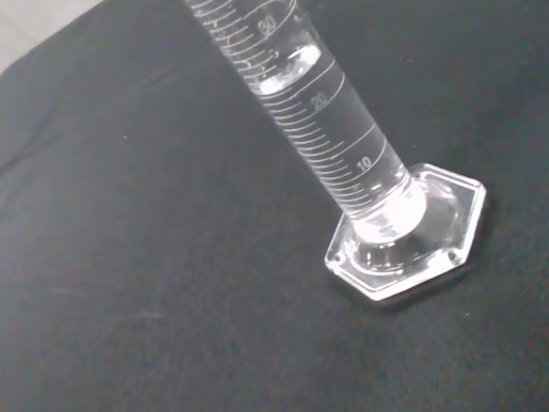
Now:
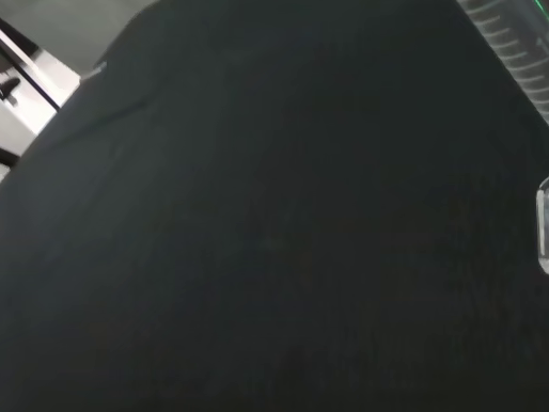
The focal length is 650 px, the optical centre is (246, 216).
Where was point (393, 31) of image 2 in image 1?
hidden
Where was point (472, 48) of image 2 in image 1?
hidden
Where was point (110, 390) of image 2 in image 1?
out of view
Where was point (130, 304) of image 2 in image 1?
[3, 394]
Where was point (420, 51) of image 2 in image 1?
hidden
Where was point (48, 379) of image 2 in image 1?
out of view
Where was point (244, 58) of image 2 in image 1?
[114, 109]
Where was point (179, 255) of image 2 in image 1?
[55, 331]
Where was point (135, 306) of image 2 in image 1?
[8, 396]
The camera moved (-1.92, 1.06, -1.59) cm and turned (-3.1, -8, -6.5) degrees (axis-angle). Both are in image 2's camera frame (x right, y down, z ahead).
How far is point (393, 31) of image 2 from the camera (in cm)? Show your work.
Match in image 1: hidden, so can't triangulate
Estimated depth ≈ 42.5 cm
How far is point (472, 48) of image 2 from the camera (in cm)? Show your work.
Match in image 1: hidden, so can't triangulate
Estimated depth ≈ 35.5 cm
